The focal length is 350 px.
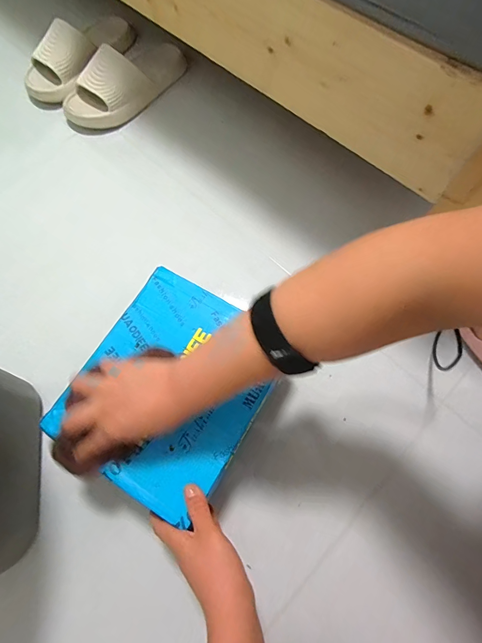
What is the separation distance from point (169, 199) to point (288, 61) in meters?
0.290

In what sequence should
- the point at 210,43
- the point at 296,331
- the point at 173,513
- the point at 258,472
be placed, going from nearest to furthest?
the point at 296,331
the point at 173,513
the point at 258,472
the point at 210,43

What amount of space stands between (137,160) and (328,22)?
405 millimetres

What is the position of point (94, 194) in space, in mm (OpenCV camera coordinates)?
(-279, -241, 670)

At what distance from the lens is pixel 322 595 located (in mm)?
432

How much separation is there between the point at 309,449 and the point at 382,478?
104 millimetres

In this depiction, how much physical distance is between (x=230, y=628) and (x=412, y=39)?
1.855 feet

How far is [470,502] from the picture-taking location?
0.476 meters

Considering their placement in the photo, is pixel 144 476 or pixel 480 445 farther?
pixel 480 445

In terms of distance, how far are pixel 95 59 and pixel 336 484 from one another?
81.9cm

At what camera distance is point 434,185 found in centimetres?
43.9

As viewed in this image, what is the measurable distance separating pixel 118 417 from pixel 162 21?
639mm

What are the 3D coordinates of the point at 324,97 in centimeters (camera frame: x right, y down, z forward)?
(11.0, -29.5, 46.4)

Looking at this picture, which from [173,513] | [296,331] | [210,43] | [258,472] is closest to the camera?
[296,331]

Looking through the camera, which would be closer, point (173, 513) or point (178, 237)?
point (173, 513)

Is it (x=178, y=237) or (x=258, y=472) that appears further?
(x=178, y=237)

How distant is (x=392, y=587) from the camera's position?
430 mm

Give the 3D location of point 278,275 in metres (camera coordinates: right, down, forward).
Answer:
(0.062, -0.075, 0.578)

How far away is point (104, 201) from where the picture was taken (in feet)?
2.183

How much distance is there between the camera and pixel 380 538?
0.451m

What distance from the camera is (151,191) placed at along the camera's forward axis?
2.151 feet

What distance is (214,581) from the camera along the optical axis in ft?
1.019

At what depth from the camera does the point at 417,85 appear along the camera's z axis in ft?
1.223
